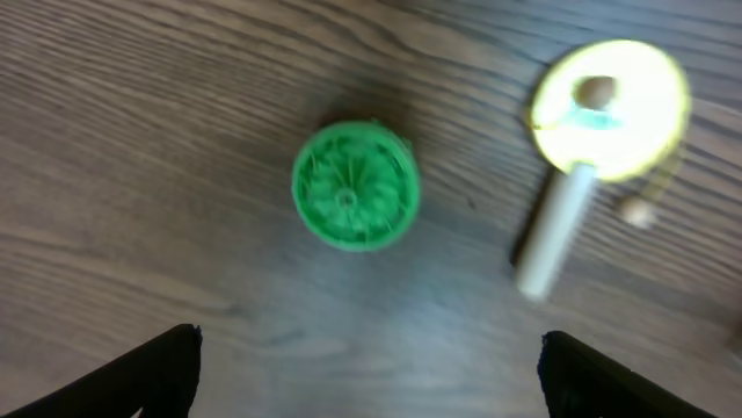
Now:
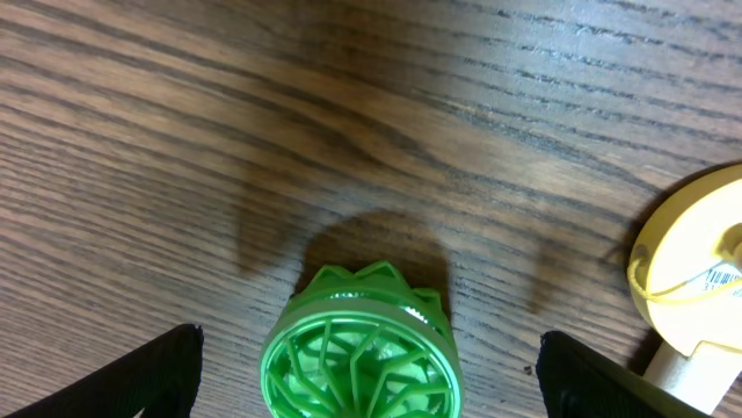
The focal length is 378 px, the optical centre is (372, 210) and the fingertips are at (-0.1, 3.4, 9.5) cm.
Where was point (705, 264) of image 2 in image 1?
[569, 103]
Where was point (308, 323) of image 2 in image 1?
[324, 138]
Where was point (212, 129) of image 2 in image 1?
[269, 28]
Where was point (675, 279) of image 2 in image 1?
[552, 115]
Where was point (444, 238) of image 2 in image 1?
[413, 101]
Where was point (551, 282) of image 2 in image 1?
[481, 132]
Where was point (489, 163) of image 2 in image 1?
[439, 47]
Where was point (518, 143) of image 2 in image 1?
[456, 33]
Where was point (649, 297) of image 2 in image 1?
[536, 127]
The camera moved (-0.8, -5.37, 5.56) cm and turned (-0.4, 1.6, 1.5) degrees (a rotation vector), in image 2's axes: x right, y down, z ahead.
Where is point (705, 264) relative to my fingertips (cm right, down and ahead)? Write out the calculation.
Same point in image 1: (569, 103)
Lens distortion: small
With the camera's turn undone = (569, 103) rotated by (0.4, -1.6, -1.5) degrees = (553, 97)
Parallax in y = 97 - 264 = -167 px
Pixels from centre = 97 - 210 = -113 px
Depth = (focal length · move down - pixels from centre · move ahead) / parallax = (378 · (-5.37) - (-113) · 5.56) / (-167) = (-2029.86 - (-628.28)) / (-167) = -1401.58 / (-167) = 8.4 cm
Right of the camera = (x - centre x) · depth / focal length = (705 - 372) · 8.4 / 378 = 7.4 cm
Down from the camera = (y - centre y) · depth / focal length = (264 - 210) · 8.4 / 378 = 1.2 cm
Offset = (right, down, depth) - fingertips = (7.4, 1.2, 8.4) - (-0.1, 3.4, 9.5) = (7.5, -2.2, -1.1) cm
Would the fingertips close on that exact spot? no
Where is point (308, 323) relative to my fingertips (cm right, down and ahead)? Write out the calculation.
Same point in image 1: (324, 138)
Lens distortion: small
With the camera's turn undone = (324, 138) rotated by (0.4, -1.6, -1.5) degrees = (311, 136)
Parallax in y = 136 - 323 = -187 px
Pixels from centre = 136 - 210 = -74 px
Depth = (focal length · move down - pixels from centre · move ahead) / parallax = (378 · (-5.37) - (-74) · 5.56) / (-187) = (-2029.86 - (-411.44)) / (-187) = -1618.42 / (-187) = 8.7 cm
Right of the camera = (x - centre x) · depth / focal length = (308 - 372) · 8.7 / 378 = -1.5 cm
Down from the camera = (y - centre y) · depth / focal length = (323 - 210) · 8.7 / 378 = 2.6 cm
Offset = (right, down, depth) - fingertips = (-1.5, 2.6, 8.7) - (-0.1, 3.4, 9.5) = (-1.4, -0.8, -0.8) cm
Would the fingertips close on that exact spot? maybe
